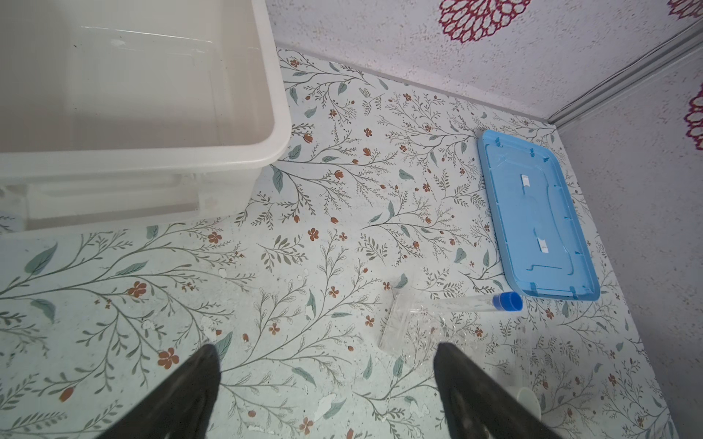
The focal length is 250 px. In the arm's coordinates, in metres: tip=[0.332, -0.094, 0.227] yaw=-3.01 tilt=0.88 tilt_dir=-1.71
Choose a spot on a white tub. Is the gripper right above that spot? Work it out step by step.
White tub: pixel (145, 116)
Spot straight below the gripper: (268, 332)
Error right in the image: about -0.181 m
Error up in the image: about 0.248 m
Image right, in the arm's axes = (cos(yaw), sin(yaw)) = (cos(-3.01), sin(-3.01)) = (-0.991, -0.131)
Image up, in the arm's axes = (-sin(yaw), cos(yaw)) = (0.131, -0.991)
Move = error right * image right + error up * image up = -0.181 * (-0.991, -0.131) + 0.248 * (0.131, -0.991) = (0.212, -0.222) m
Goal = tip + move = (0.332, -0.094) + (0.212, -0.222) = (0.544, -0.316) m
Distance to move = sqrt(0.212^2 + (-0.222)^2) = 0.307 m
Lined up (within 0.02 m)? 0.307 >= 0.02, so no
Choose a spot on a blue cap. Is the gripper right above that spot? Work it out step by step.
Blue cap: pixel (506, 300)
Spot straight below the gripper: (268, 332)
Error right in the image: about 0.187 m
Error up in the image: about 0.026 m
Image right, in the arm's axes = (cos(yaw), sin(yaw)) = (cos(-3.01), sin(-3.01)) = (-0.991, -0.131)
Image up, in the arm's axes = (-sin(yaw), cos(yaw)) = (0.131, -0.991)
Move = error right * image right + error up * image up = 0.187 * (-0.991, -0.131) + 0.026 * (0.131, -0.991) = (-0.182, -0.050) m
Goal = tip + move = (0.332, -0.094) + (-0.182, -0.050) = (0.150, -0.144) m
Distance to move = sqrt((-0.182)^2 + (-0.050)^2) = 0.189 m
Lined up (within 0.02 m)? 0.189 >= 0.02, so no
